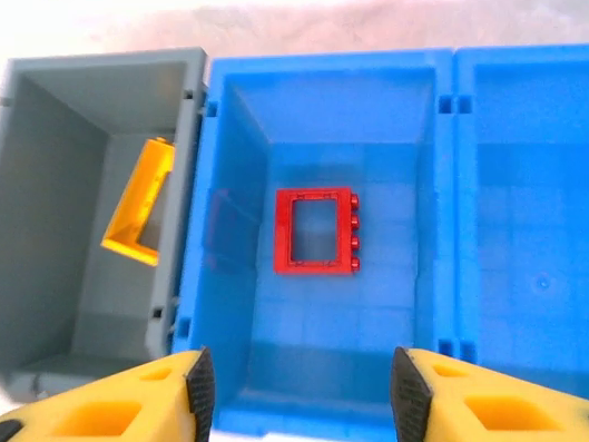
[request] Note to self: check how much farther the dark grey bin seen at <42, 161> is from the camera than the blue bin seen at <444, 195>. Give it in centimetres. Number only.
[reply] 10.1
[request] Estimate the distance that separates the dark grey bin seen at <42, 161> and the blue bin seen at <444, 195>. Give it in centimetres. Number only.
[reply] 29.8
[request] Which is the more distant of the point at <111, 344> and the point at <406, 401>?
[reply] point at <111, 344>
